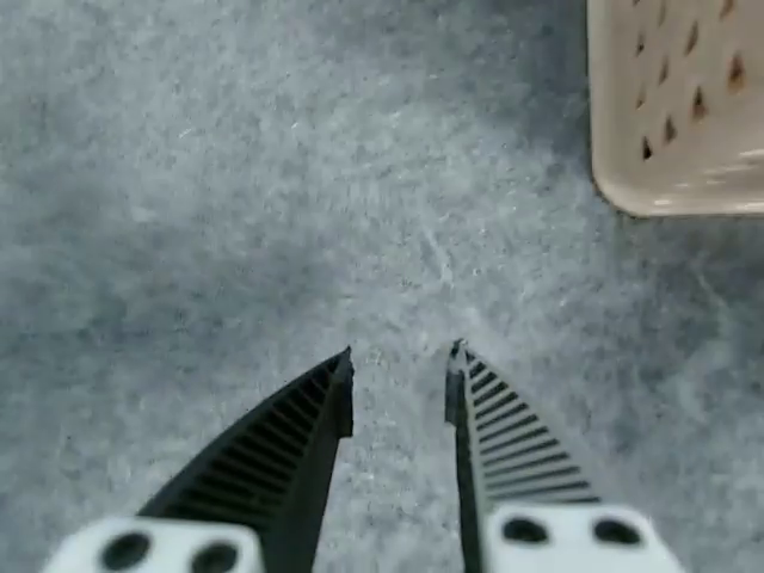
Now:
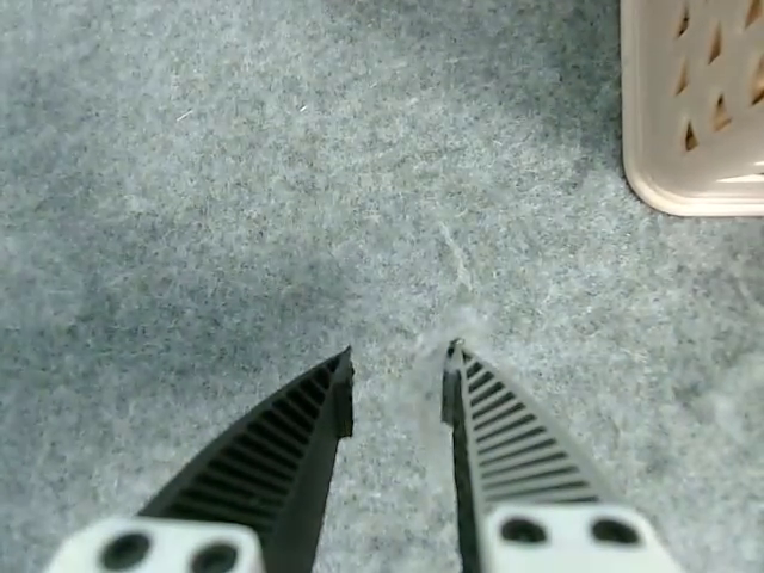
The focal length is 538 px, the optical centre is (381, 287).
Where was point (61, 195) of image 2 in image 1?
[73, 207]
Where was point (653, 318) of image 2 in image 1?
[621, 309]
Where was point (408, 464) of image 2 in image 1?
[399, 450]
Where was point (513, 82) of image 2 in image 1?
[489, 96]
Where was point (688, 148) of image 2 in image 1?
[647, 155]
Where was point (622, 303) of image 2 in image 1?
[592, 297]
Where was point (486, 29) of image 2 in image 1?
[462, 47]
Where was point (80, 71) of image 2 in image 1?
[87, 92]
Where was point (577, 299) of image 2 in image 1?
[551, 294]
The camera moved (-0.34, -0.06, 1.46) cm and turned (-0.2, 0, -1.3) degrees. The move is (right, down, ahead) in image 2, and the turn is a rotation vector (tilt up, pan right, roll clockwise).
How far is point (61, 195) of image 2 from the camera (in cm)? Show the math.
In image 1: (73, 207)
Lens distortion: small
Corrected for the turn = (73, 207) rotated by (0.2, 0, 1.3) degrees = (75, 198)
Parallax in x = 75 - 61 = 14 px
Pixels from centre = 75 - 381 = -306 px
Depth = (focal length × move right - pixels from centre × move ahead) / parallax = (538 × (-0.34) - (-306) × 1.46) / 14 = (-182.92 - (-446.76)) / 14 = 263.84 / 14 = 18.8 cm
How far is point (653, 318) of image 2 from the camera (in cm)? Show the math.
In image 1: (621, 309)
Lens distortion: small
Corrected for the turn = (621, 309) rotated by (0.2, 0, 1.3) degrees = (620, 313)
Parallax in x = 620 - 653 = -33 px
Pixels from centre = 620 - 381 = 239 px
Depth = (focal length × move right - pixels from centre × move ahead) / parallax = (538 × (-0.34) - 239 × 1.46) / (-33) = (-182.92 - 348.94) / (-33) = -531.86 / (-33) = 16.1 cm
